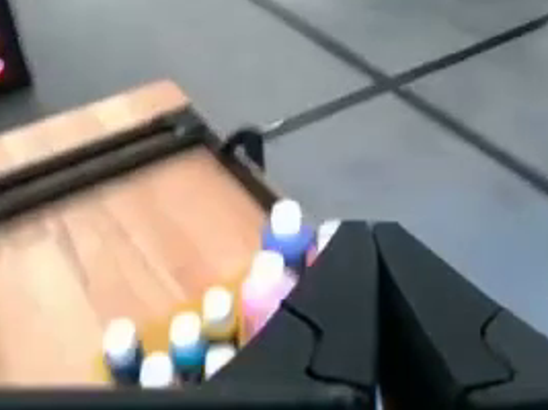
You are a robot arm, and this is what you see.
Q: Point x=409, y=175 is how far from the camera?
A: It's about 219.2 centimeters away.
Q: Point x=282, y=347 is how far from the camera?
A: It's about 6.7 centimeters away.
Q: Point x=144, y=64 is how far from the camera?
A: It's about 273.4 centimeters away.
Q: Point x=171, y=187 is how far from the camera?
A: It's about 91.0 centimeters away.
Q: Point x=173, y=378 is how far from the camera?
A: It's about 59.0 centimeters away.
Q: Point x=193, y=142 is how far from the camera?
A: It's about 97.0 centimeters away.
